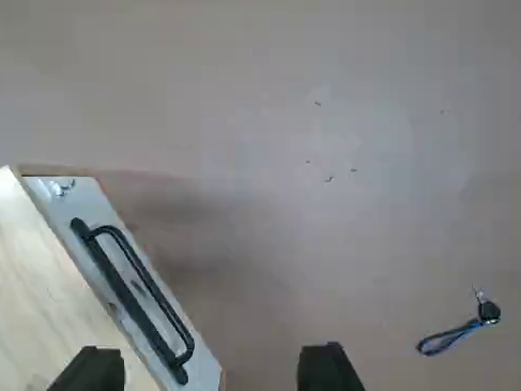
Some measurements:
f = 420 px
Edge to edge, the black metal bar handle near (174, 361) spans 0.038 metres.
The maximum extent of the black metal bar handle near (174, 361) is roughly 0.166 metres.
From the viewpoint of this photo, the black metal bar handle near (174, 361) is 0.428 metres away.
